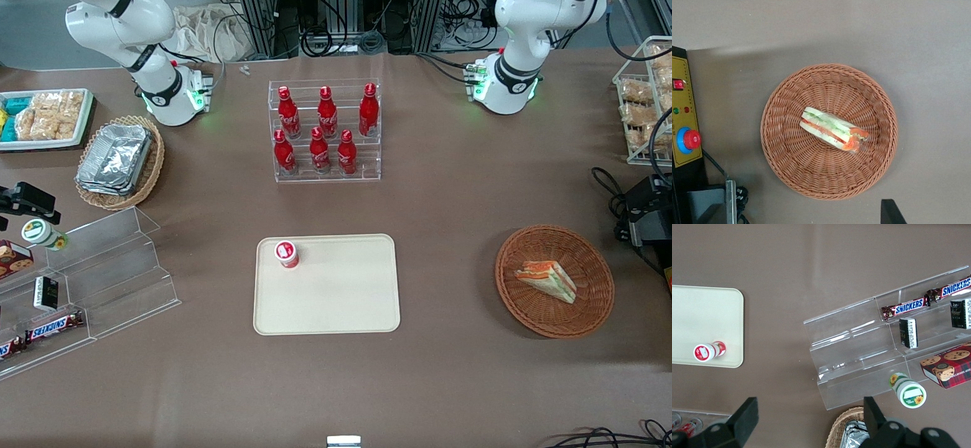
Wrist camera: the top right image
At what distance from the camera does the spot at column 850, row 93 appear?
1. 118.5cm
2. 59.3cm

2

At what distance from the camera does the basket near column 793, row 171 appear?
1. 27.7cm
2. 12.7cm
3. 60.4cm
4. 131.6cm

3

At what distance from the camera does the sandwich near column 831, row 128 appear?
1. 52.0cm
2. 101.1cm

1

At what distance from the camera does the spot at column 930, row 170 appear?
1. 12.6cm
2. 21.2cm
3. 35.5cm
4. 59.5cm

4

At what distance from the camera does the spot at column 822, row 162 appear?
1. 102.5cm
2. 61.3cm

2

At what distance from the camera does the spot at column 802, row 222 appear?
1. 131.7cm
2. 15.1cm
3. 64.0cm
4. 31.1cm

3

